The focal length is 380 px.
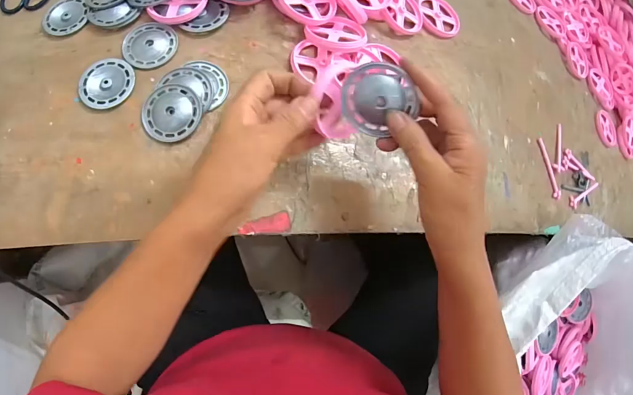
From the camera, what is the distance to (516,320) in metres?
0.354

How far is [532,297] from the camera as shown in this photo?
35.7 cm

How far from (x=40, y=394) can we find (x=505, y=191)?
0.527 meters

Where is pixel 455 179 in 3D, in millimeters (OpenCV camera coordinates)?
(97, -16, 252)

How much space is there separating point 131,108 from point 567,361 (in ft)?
2.418

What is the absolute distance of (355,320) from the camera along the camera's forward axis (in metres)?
0.638

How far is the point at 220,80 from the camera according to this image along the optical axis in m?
0.357

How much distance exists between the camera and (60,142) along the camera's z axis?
305mm

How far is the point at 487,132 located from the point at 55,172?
0.488 metres

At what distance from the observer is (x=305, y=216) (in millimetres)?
358

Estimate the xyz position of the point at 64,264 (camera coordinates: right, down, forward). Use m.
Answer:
(-0.589, 0.141, 0.738)

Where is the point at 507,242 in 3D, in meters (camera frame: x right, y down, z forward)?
(0.312, 0.056, 0.552)

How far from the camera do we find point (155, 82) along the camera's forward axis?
339 mm

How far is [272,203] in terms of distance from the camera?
0.350 metres

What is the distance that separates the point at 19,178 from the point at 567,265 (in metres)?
0.580

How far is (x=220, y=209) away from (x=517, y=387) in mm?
287

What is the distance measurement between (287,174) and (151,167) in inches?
5.02

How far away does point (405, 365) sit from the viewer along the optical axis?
0.636m
